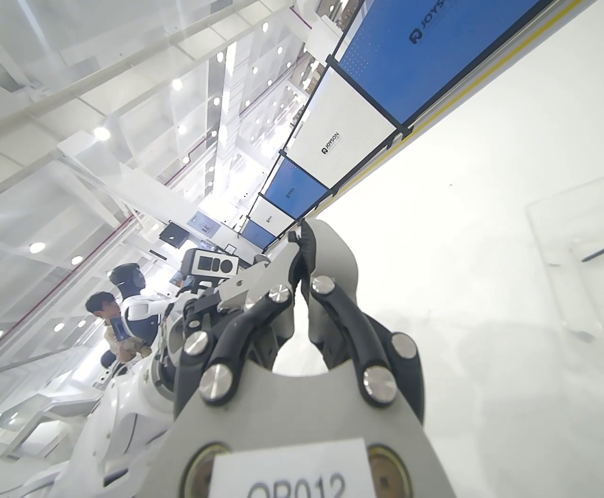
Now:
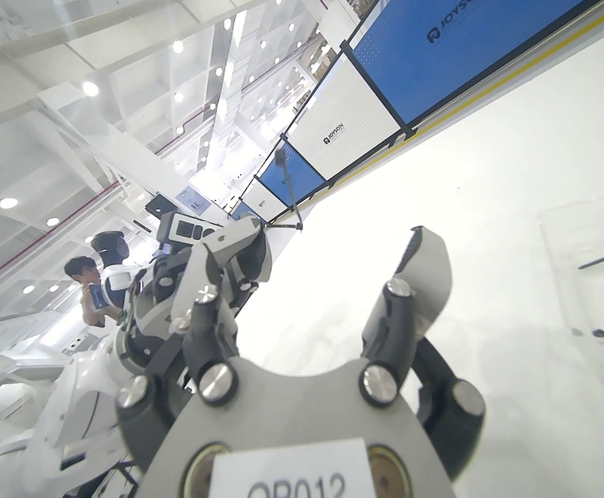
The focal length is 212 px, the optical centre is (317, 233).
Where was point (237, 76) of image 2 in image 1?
[234, 102]
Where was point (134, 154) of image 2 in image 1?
[146, 188]
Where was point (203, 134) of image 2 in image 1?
[208, 160]
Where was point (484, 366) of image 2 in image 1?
[485, 375]
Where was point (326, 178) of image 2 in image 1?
[329, 187]
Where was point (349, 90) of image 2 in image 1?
[341, 100]
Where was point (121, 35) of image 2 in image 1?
[124, 81]
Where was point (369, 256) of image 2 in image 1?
[368, 264]
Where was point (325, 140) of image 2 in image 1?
[323, 150]
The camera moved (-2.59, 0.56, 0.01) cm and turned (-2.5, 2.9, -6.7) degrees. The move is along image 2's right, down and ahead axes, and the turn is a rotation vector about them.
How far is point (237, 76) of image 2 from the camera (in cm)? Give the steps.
In image 1: (234, 102)
Lens distortion: small
Without the rotation = (234, 102) rotated by (2.5, -2.9, 6.7) degrees = (236, 76)
Parallax in x = 236 - 237 = -1 px, too small to triangulate
Depth ~ 442.7 cm
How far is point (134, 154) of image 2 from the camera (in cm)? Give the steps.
In image 1: (146, 188)
Lens distortion: small
Without the rotation = (146, 188) rotated by (2.5, -2.9, 6.7) degrees = (133, 155)
Parallax in x = 133 - 134 = -1 px, too small to triangulate
Depth ~ 317.1 cm
